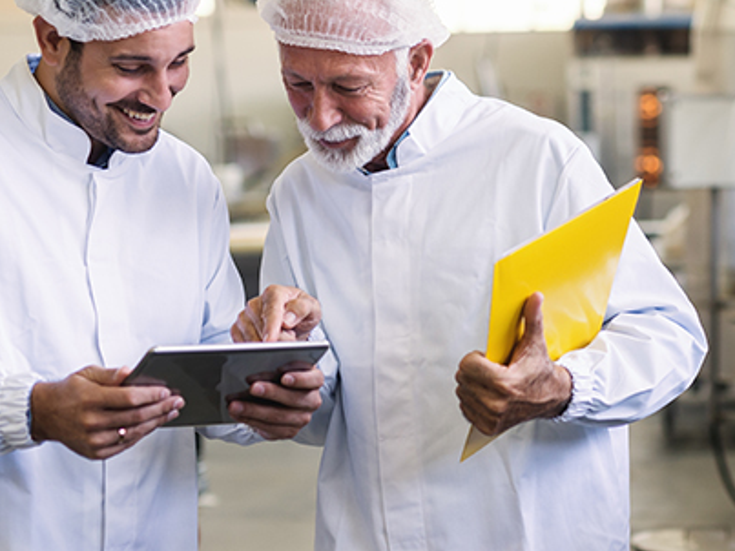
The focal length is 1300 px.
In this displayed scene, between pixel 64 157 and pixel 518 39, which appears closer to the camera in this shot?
pixel 64 157

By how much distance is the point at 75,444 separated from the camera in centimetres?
154

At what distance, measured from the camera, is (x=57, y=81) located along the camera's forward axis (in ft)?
5.81

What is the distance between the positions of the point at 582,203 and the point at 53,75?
2.33ft

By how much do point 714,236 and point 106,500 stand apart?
365cm

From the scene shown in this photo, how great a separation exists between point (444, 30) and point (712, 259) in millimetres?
3480

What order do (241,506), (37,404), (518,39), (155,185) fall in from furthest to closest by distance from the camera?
(518,39)
(241,506)
(155,185)
(37,404)

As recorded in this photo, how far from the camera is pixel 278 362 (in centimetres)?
157

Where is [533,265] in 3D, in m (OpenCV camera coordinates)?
(0.18, -0.01, 1.44)

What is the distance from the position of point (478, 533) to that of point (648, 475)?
4.64 m

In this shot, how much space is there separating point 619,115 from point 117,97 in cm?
727

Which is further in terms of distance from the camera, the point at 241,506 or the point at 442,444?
the point at 241,506

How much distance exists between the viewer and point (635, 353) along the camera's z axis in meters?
1.61

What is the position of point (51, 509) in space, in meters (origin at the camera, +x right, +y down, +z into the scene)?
(-0.39, 0.30, 1.71)

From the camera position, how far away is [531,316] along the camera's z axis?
1467mm

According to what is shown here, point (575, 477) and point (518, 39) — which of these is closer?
point (575, 477)

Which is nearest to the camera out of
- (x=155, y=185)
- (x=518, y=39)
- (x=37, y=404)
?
(x=37, y=404)

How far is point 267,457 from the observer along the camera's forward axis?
7215 millimetres

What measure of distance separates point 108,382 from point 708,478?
16.1 ft

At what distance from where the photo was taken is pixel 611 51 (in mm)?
8788

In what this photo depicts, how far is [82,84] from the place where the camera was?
174 centimetres

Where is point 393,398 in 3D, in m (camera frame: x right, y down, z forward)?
(0.03, 0.16, 1.73)

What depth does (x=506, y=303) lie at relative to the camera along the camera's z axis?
1.45 m
